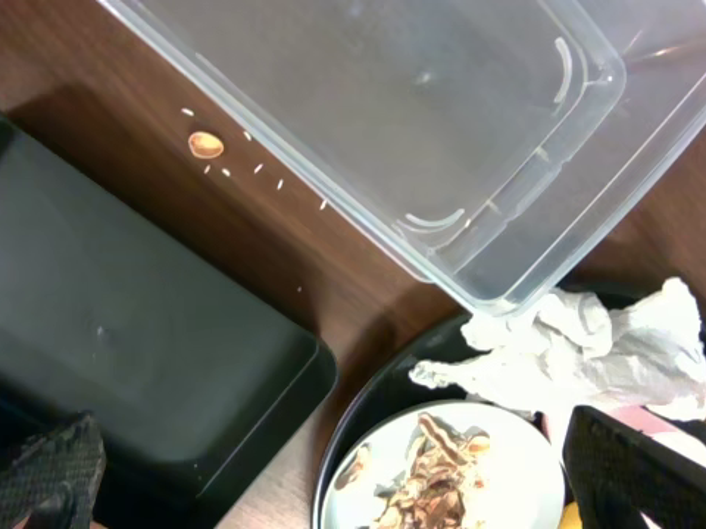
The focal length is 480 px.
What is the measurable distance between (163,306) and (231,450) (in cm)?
12.0

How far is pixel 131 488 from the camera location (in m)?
0.336

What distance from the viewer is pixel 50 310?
30.6cm

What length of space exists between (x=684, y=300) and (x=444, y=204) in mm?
176

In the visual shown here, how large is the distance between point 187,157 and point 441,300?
0.196 meters

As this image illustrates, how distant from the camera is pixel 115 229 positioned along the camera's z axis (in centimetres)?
29.9

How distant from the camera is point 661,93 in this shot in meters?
0.266

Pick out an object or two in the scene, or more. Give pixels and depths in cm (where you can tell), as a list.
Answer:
- black bin tray [88, 324]: 31.1 cm
- clear tub [455, 134]
- plate [514, 447]: 36.2 cm
- tissue [587, 353]: 32.0 cm

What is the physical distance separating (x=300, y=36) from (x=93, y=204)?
6.51 inches

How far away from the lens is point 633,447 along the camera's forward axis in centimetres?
7.6

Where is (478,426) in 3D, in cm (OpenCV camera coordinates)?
(9.4, 12.1, 35.8)

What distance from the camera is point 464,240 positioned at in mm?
325

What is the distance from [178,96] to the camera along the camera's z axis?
0.941ft

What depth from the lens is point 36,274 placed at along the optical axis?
0.299 meters

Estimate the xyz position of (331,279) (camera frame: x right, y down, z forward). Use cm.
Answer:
(-1.5, 1.1, 32.7)

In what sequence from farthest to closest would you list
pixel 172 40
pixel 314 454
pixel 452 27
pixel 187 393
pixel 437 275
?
pixel 314 454 → pixel 187 393 → pixel 452 27 → pixel 172 40 → pixel 437 275

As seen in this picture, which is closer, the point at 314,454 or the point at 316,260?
the point at 316,260

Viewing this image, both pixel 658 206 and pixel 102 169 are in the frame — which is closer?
pixel 102 169
